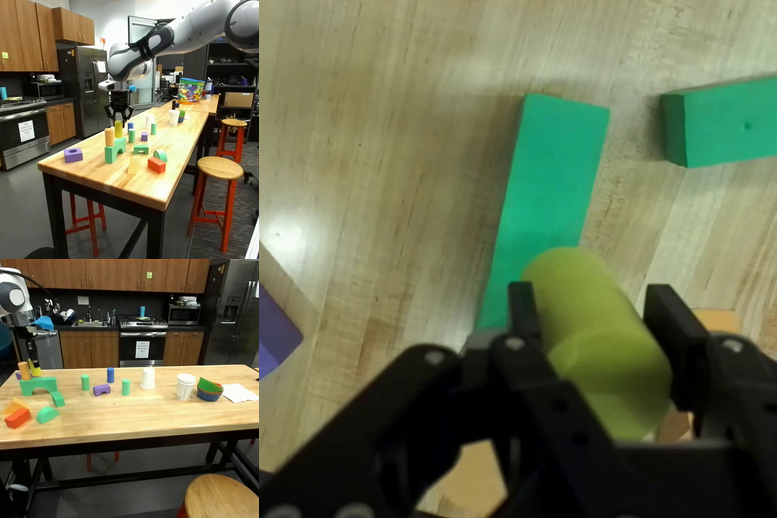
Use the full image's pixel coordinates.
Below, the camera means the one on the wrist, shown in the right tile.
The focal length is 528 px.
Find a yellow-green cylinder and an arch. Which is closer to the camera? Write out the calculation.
Yellow-green cylinder: pixel (590, 325), depth ~ 14.5 cm
Arch: pixel (549, 180), depth ~ 23.0 cm
Comparison: 14.5 < 23.0
Closer: yellow-green cylinder
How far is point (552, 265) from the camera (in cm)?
19.4
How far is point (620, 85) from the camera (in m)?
0.291
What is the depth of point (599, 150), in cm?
22.5
